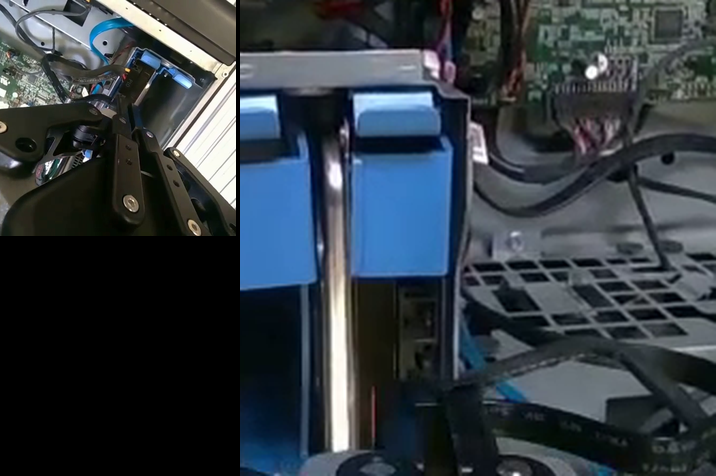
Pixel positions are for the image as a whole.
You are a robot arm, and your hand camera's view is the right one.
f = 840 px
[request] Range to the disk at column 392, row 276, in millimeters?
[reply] 177 mm
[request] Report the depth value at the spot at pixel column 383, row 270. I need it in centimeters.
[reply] 17.4 cm
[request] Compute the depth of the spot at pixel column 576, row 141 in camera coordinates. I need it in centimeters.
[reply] 31.5 cm
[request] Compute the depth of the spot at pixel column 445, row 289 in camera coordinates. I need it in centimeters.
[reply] 18.4 cm
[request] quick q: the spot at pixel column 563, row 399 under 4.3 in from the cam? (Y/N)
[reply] N
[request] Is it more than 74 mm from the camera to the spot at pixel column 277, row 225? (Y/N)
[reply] Y
